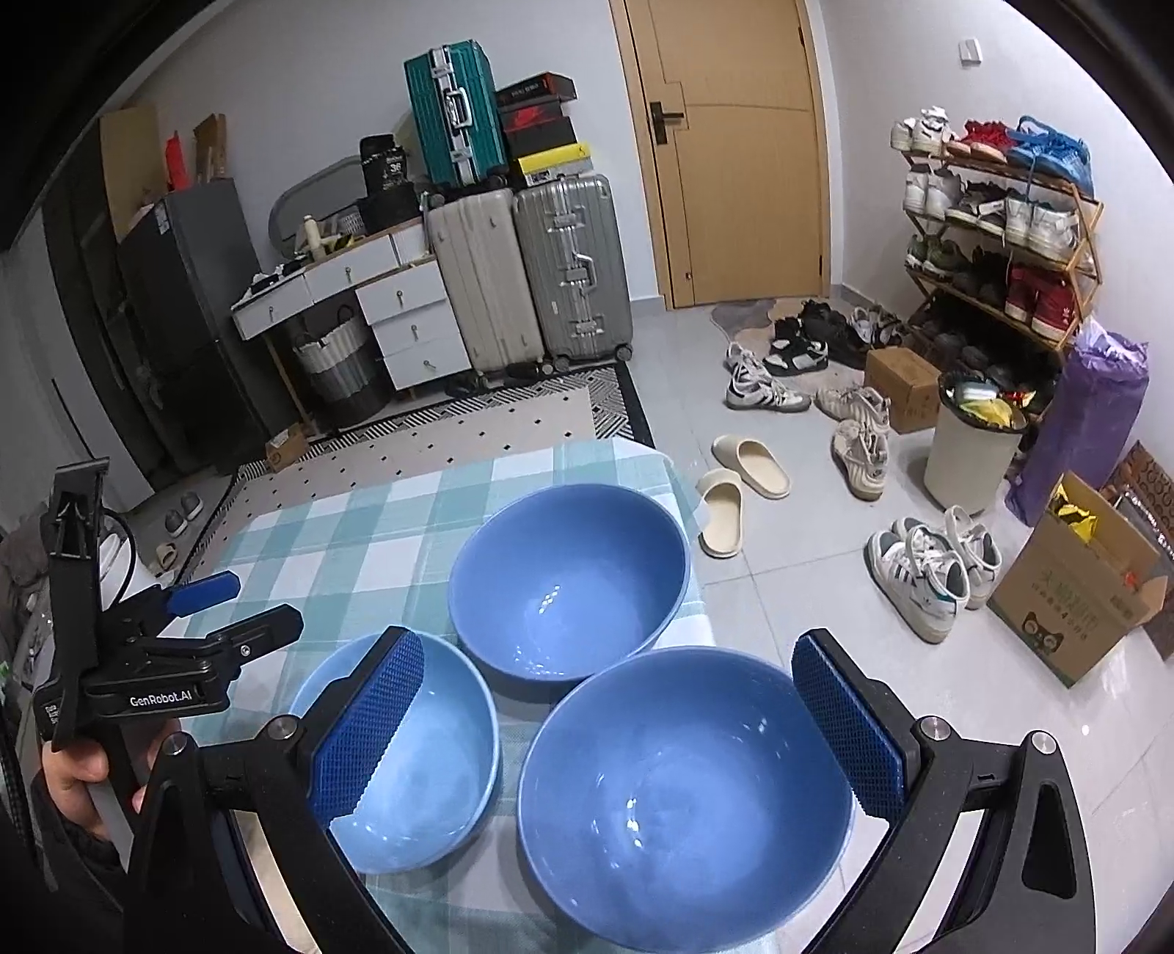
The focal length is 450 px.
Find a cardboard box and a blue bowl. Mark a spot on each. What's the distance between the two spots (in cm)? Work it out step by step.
Cardboard box: at (902, 376), depth ≈ 122.4 cm
Blue bowl: at (572, 577), depth ≈ 42.3 cm
Gap across the image ≈ 113.3 cm
Depth gap = 122.4 - 42.3 = 80.1 cm
Distance = sqrt(gap across the image^2 + depth gap^2) = sqrt(113.3^2 + 80.1^2) = 138.8 cm
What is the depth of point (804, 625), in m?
0.892
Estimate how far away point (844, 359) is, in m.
1.630
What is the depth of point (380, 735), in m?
0.084
